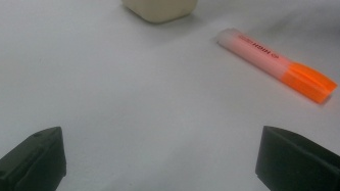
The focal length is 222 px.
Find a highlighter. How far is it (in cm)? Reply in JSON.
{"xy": [276, 63], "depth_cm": 21.2}
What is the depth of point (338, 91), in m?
0.210
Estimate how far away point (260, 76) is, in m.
0.217
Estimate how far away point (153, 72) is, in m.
0.210
